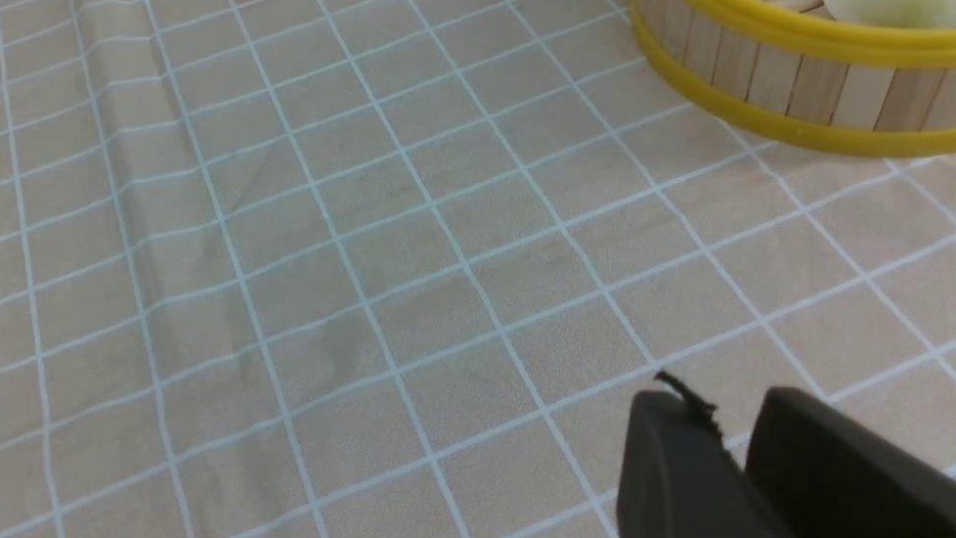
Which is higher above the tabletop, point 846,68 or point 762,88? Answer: Point 846,68
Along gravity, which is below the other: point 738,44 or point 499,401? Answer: Point 499,401
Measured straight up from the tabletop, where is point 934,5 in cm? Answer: Approx. 5.9 cm
